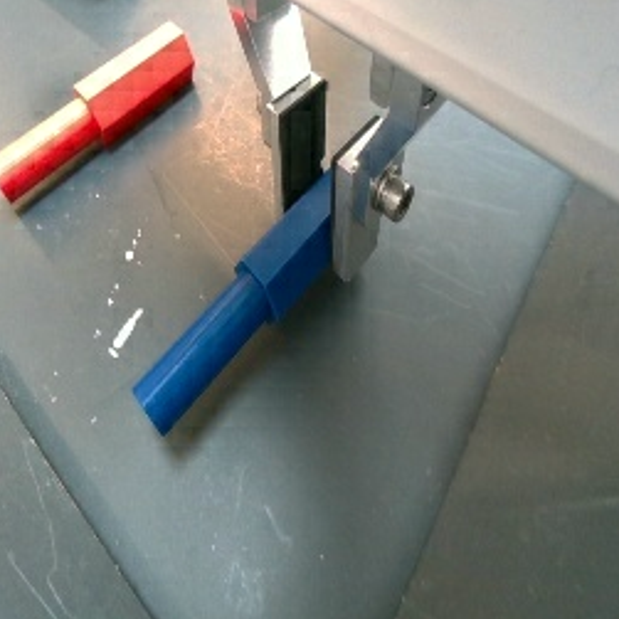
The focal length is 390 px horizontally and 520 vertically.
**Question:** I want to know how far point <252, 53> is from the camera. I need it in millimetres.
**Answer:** I'd say 129 mm.

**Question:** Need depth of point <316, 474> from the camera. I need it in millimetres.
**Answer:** Looks like 126 mm.

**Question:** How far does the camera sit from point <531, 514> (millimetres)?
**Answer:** Point <531, 514> sits about 98 mm away.

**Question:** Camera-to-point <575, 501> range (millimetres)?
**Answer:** Somewhere near 93 mm.

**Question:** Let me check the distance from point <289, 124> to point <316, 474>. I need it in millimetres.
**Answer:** Around 92 mm, point to point.

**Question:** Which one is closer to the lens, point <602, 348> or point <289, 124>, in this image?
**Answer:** Point <602, 348>.

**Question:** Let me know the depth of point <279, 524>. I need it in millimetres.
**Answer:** Estimated at 120 mm.

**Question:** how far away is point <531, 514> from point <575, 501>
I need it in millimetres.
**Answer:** Best guess: 10 mm.

